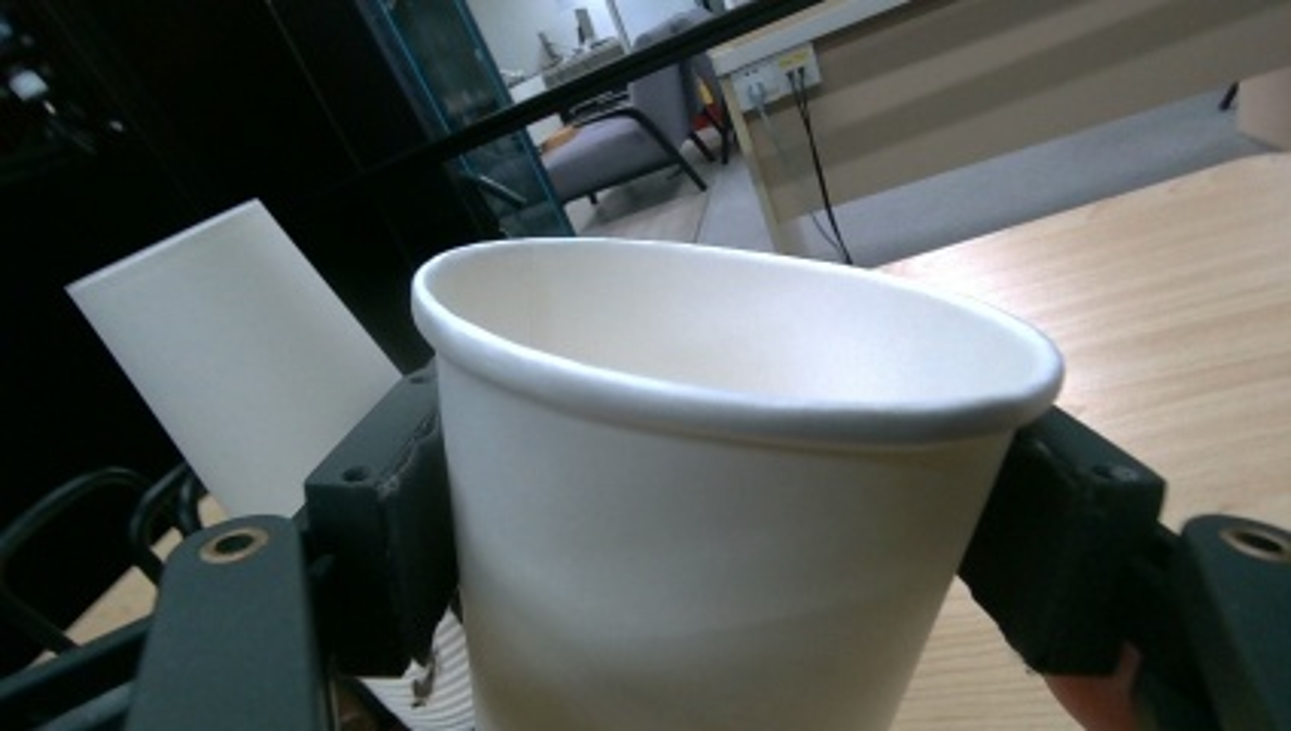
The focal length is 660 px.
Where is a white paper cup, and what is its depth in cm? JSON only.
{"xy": [732, 415], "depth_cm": 5.1}
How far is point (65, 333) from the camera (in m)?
1.033
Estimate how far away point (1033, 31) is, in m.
1.253
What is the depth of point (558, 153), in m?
3.290
